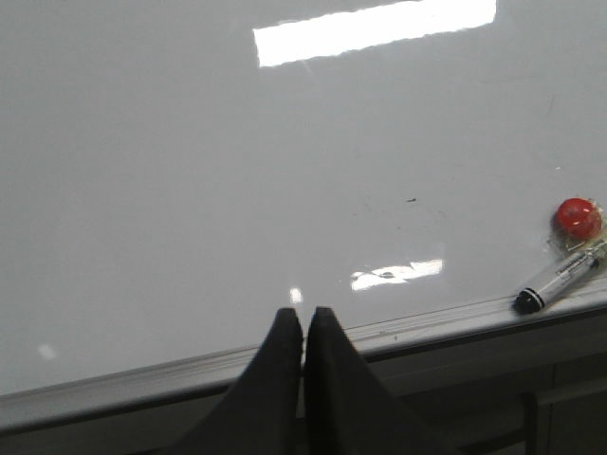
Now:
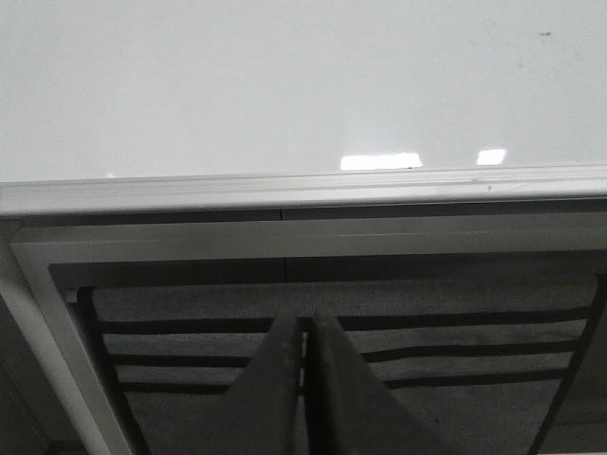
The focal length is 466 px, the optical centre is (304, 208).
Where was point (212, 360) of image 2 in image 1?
out of view
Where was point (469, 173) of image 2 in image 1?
[376, 327]
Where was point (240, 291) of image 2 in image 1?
out of view
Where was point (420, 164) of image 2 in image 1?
hidden
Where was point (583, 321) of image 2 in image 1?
[524, 443]
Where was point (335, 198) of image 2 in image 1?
hidden
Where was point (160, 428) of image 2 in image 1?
out of view
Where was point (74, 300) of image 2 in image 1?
out of view
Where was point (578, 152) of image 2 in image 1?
[462, 293]
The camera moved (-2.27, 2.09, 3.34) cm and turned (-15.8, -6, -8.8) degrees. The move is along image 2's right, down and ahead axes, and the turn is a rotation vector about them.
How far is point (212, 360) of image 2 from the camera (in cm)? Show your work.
In image 1: out of view, so can't triangulate
Depth by eye ≈ 39.6 cm
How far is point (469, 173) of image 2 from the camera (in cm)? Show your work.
In image 1: (376, 327)
Lens distortion: small
Corrected for the turn = (376, 327) rotated by (15.8, 6, 8.8) degrees = (415, 211)
Parallax in x = 415 − 469 = -54 px
Pixels from centre = 415 − 304 = 111 px
Depth = (focal length × move right − pixels from centre × move ahead) ÷ parallax = (466 × (-2.27) − 111 × 3.34) ÷ (-54) = (-1057.82 − 370.74) ÷ (-54) = -1428.56 ÷ (-54) = 26.5 cm
